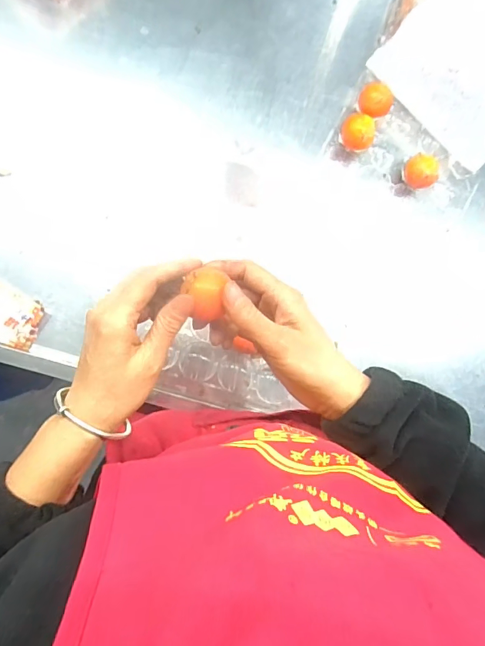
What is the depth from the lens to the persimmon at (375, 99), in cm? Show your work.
Edges: (375, 80), (375, 118)
Real size across the view: about 4.8 cm
Size in the image = 118 - 80 = 38 px
Focal length: about 430 px
Depth = focal length * real size / size in the image = 430 * 4.8 / 38 = 54.3 cm
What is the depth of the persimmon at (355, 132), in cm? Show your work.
Edges: (357, 111), (357, 153)
Real size across the view: about 5.2 cm
Size in the image = 153 - 111 = 42 px
Depth = focal length * real size / size in the image = 430 * 5.2 / 42 = 53.2 cm
